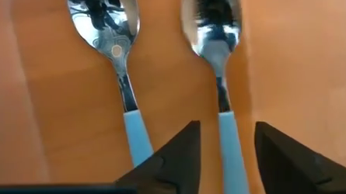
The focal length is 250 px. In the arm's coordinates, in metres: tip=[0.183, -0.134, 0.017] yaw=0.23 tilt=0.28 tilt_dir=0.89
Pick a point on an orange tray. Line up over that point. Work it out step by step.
Orange tray: at (297, 39)
Spot straight below the gripper: (220, 121)
Offset right in the picture: about 0.047 m
Offset up in the picture: about 0.040 m
Picture right, in the arm's axes = (cos(yaw), sin(yaw)) = (cos(0.23), sin(0.23)) = (0.974, 0.228)
Picture up, in the arm's axes = (-sin(yaw), cos(yaw)) = (-0.228, 0.974)
Move = offset right * picture right + offset up * picture up = 0.047 * (0.974, 0.228) + 0.040 * (-0.228, 0.974) = (0.037, 0.050) m
New position = tip + move = (0.183, -0.134) + (0.037, 0.050) = (0.220, -0.084) m
Length of the move = sqrt(0.037^2 + 0.050^2) = 0.062 m
Lined up before the move (within 0.02 m)? 0.062 >= 0.02, so no
